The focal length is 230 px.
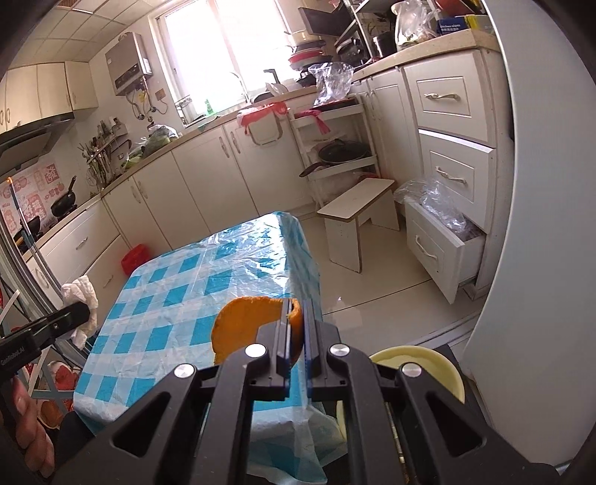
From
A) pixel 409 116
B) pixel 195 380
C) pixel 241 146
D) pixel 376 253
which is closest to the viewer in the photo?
pixel 195 380

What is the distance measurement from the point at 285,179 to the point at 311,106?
46.8 centimetres

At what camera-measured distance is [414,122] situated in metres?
0.593

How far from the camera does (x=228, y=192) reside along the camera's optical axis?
53.84 inches

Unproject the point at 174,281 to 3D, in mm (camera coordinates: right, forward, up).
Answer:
(-284, 472, -71)

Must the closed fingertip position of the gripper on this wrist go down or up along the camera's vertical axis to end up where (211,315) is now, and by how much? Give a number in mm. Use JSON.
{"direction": "down", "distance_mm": 68}

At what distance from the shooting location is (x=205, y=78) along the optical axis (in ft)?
4.600

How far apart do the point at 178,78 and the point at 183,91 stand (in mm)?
158

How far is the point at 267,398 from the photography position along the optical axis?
64 mm

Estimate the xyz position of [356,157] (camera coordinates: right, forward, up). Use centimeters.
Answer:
(30.5, 109.5, 48.2)

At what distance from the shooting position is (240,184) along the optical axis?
1.346m

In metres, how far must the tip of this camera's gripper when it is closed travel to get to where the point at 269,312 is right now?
0.019

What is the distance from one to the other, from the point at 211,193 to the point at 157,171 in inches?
16.34

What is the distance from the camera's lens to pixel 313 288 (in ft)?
2.255

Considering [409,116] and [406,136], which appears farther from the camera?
[406,136]

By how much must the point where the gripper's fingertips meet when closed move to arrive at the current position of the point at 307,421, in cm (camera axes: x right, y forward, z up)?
(0.8, 4.4, -12.6)

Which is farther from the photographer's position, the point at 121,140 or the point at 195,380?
the point at 121,140

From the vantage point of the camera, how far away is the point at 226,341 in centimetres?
12.2

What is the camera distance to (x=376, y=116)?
86.5cm

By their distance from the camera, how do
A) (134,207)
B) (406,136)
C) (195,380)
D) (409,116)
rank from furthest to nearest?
(134,207) > (406,136) > (409,116) > (195,380)

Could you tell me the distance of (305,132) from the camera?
3.502 feet

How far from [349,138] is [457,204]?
2.773ft

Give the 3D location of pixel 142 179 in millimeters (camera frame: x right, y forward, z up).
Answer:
(-1058, 1241, 482)

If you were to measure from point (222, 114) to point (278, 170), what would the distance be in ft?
2.621

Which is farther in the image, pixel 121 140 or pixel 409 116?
pixel 121 140

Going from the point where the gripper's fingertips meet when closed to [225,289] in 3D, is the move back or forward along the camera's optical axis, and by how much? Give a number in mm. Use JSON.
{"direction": "forward", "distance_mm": 258}

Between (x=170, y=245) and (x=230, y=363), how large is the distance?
68.53 inches
